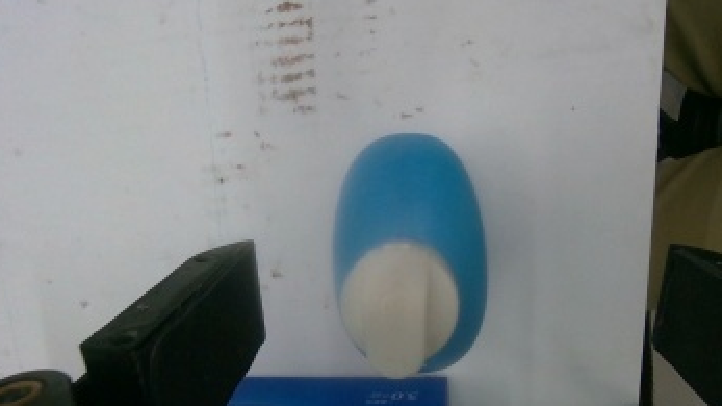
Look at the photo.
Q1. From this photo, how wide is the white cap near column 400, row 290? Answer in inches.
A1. The physical width of the white cap near column 400, row 290 comes out to 1.3 in.

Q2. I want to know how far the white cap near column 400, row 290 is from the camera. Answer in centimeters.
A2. The distance from the camera to the white cap near column 400, row 290 is 11.9 cm.

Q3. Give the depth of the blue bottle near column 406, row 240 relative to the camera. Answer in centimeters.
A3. The blue bottle near column 406, row 240 has a depth from the camera of 13.4 cm.

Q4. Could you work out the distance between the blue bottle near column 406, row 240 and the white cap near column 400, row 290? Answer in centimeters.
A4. Between the blue bottle near column 406, row 240 and the white cap near column 400, row 290, the distance is 2.0 cm.

